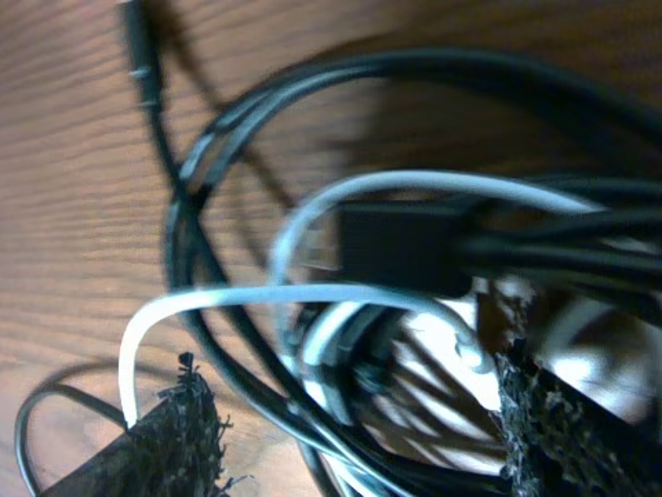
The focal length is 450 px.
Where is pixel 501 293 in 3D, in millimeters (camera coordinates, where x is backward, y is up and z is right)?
(-99, -10, 38)

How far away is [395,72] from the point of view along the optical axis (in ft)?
0.303

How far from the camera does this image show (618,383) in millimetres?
94

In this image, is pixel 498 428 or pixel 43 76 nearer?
pixel 498 428

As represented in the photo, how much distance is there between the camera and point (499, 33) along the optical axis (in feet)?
0.268

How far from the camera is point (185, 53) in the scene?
0.114 m

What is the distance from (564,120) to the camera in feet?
0.268

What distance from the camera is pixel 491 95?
3.39 inches

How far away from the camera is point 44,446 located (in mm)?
236

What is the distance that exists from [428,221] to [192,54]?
7.5 cm

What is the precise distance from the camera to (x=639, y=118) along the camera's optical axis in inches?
2.98

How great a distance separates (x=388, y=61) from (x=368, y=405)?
0.297 feet

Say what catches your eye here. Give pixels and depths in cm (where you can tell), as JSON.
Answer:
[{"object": "white strand", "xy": [251, 296]}, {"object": "cords", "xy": [458, 256]}, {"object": "small plug", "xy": [138, 55], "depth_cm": 11.7}]

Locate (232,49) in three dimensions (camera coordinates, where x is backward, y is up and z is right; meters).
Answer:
(-0.107, 0.048, -0.024)

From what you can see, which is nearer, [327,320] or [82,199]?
[327,320]

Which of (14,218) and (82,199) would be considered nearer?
(82,199)

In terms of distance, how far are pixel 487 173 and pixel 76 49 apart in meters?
0.120

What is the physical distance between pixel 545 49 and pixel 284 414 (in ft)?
0.355
